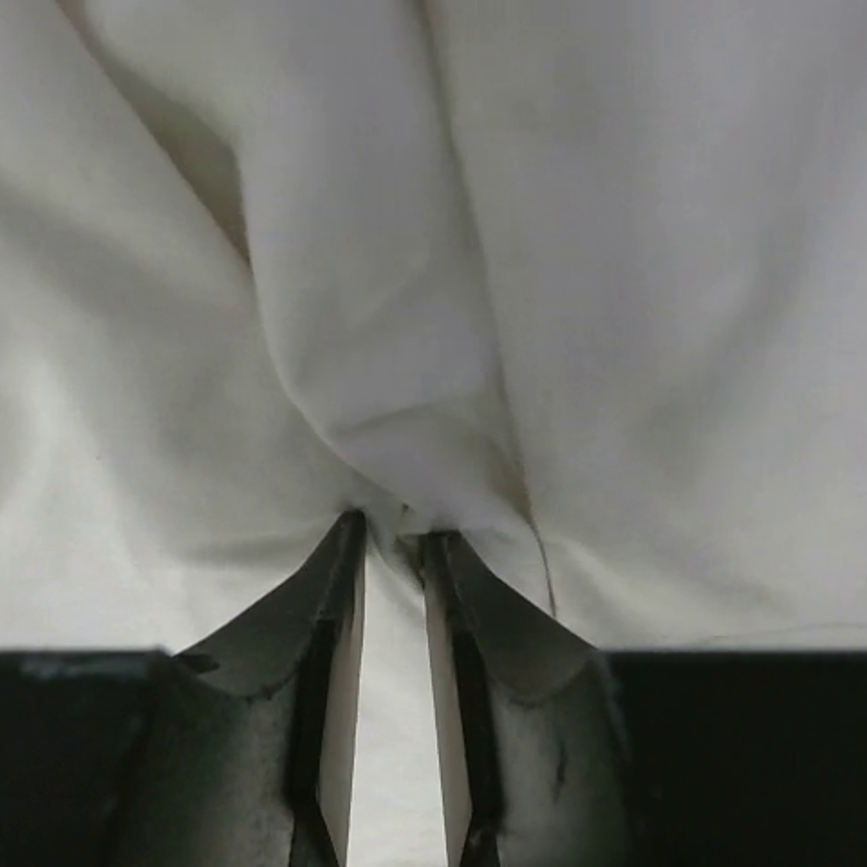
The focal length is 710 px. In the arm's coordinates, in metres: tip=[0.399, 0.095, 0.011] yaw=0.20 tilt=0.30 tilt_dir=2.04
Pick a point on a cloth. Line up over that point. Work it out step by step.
Cloth: at (584, 284)
Spot straight below the gripper: (395, 512)
Offset right in the picture ~ 0.035 m
Offset up in the picture ~ 0.051 m
Picture right, in the arm's axes = (cos(yaw), sin(yaw)) = (cos(0.20), sin(0.20)) = (0.980, 0.199)
Picture up, in the arm's axes = (-sin(yaw), cos(yaw)) = (-0.199, 0.980)
Move = offset right * picture right + offset up * picture up = 0.035 * (0.980, 0.199) + 0.051 * (-0.199, 0.980) = (0.024, 0.057) m
Goal = tip + move = (0.399, 0.095) + (0.024, 0.057) = (0.423, 0.152) m
Distance to move = sqrt(0.024**2 + 0.057**2) = 0.062 m
Lined up before moving (within 0.02 m)? 0.062 >= 0.02, so no
